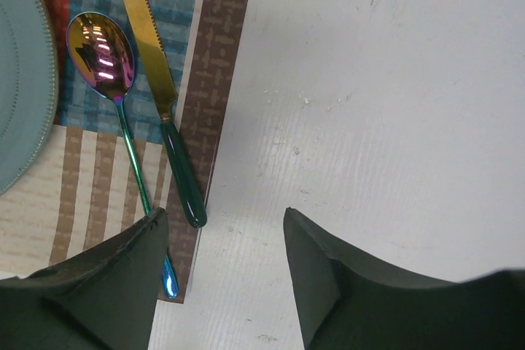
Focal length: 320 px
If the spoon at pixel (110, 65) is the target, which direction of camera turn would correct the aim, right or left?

left

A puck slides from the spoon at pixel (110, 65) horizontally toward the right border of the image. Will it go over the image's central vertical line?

yes

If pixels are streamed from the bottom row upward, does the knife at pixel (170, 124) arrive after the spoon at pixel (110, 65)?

no

